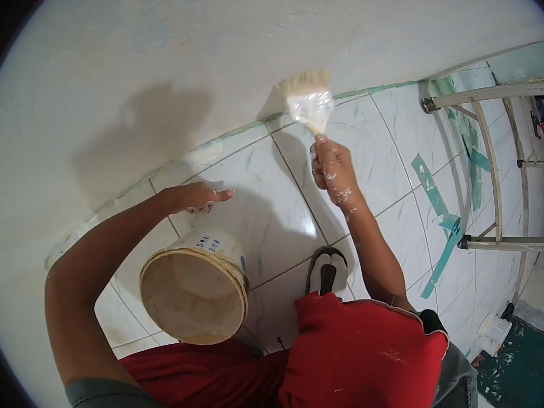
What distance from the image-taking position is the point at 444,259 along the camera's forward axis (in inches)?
21.42

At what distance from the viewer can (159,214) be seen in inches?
11.32

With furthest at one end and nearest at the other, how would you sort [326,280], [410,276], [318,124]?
[410,276]
[326,280]
[318,124]

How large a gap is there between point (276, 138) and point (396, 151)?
32.7 cm

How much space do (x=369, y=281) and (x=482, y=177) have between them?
77.0 cm

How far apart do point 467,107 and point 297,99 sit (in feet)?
2.69

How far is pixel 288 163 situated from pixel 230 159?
5.11 inches

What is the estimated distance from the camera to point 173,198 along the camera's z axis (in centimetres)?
31.2

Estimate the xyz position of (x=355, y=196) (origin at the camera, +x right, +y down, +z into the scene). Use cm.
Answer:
(12.9, -1.3, 30.6)

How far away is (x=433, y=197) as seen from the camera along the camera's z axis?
20.10 inches

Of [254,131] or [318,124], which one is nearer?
[318,124]

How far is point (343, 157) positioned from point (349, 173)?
2.9 cm

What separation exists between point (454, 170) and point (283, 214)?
24.38 inches

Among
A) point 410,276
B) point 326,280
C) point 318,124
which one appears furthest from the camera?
point 410,276

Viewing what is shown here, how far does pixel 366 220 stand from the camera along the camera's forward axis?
1.015ft

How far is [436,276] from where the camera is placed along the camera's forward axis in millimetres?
547

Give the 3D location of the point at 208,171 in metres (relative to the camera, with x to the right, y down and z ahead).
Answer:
(-0.140, -0.072, 0.444)

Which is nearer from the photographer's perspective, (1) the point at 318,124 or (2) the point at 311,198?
(1) the point at 318,124

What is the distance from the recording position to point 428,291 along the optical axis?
55.0 cm

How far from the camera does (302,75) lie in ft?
0.89

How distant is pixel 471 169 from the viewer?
52.2 centimetres

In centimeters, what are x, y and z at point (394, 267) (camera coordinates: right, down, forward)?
(22.0, 11.6, 31.9)
